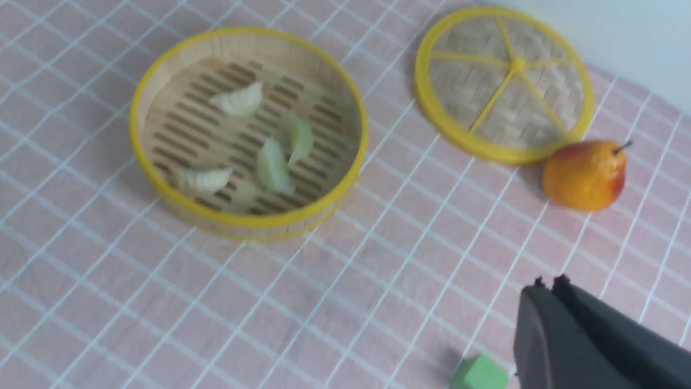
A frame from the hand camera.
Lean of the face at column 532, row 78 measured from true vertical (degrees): 86°
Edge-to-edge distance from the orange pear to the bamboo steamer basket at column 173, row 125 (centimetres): 19.9 centimeters
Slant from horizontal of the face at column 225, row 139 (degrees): 4°
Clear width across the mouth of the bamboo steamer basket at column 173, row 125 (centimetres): 20.9 centimeters
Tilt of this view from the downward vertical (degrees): 23°
